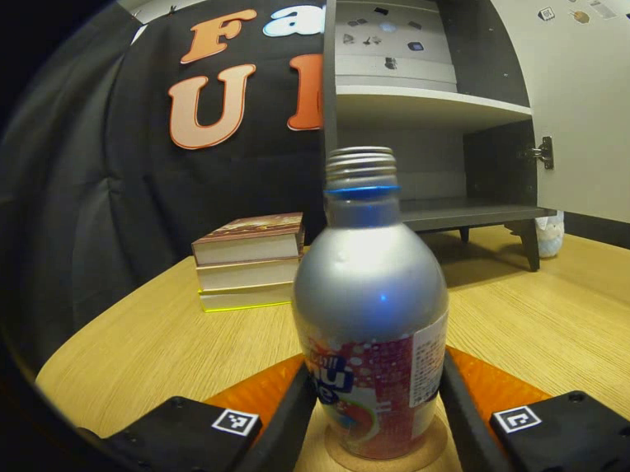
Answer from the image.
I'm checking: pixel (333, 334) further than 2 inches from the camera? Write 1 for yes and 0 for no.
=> 1
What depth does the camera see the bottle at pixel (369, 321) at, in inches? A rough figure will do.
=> Approx. 3 inches.
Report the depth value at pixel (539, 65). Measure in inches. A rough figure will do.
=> Approx. 9 inches.
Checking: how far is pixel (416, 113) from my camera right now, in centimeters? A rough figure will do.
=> Approx. 36 centimeters.
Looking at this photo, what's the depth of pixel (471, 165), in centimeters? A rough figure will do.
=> Approx. 51 centimeters.
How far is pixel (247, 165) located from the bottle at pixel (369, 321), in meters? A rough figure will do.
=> Approx. 0.72 meters.
